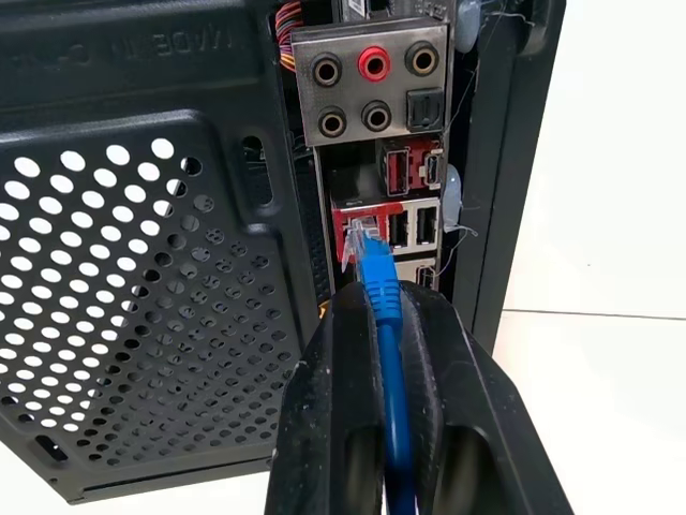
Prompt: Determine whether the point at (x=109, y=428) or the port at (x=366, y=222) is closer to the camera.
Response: Should be the port at (x=366, y=222).

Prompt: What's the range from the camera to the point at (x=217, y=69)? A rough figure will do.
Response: Roughly 10 cm.

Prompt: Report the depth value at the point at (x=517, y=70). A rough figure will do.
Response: Somewhere near 10 cm.

